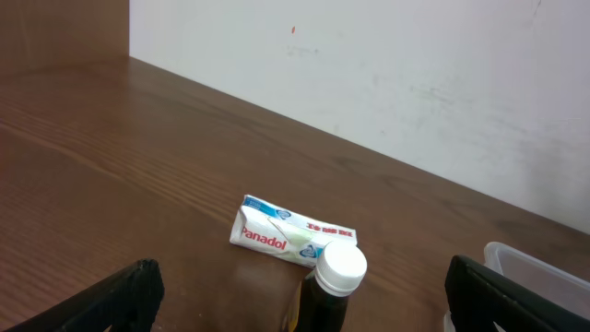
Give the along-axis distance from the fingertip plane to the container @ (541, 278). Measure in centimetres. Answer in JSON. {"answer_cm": 12.1}
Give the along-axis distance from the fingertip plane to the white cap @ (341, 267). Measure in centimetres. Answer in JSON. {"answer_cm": 6.6}
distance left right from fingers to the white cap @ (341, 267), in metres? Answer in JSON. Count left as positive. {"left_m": -0.028}
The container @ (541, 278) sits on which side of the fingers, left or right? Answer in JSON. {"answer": "right"}
